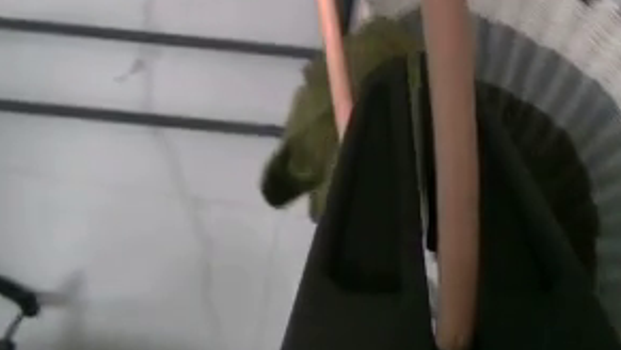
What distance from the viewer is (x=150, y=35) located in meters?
1.156

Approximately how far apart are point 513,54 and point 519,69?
0.096 ft

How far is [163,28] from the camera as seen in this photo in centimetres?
117.0

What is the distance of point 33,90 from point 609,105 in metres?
0.876

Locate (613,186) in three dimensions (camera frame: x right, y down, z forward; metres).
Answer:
(0.386, 0.015, 0.860)

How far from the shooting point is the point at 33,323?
1.048 metres

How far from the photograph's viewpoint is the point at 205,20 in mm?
1176

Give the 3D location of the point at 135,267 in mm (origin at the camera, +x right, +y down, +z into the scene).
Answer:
(-259, 135, 1071)

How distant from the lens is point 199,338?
1.046 meters

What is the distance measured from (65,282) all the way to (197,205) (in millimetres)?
219

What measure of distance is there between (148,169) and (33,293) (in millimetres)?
241

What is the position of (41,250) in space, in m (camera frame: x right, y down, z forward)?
(-0.400, 0.110, 1.076)

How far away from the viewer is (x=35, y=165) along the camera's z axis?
1107mm

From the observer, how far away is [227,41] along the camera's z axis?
1.153 meters

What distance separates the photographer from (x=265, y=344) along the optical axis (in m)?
1.042

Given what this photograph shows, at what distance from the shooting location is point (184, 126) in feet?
3.676
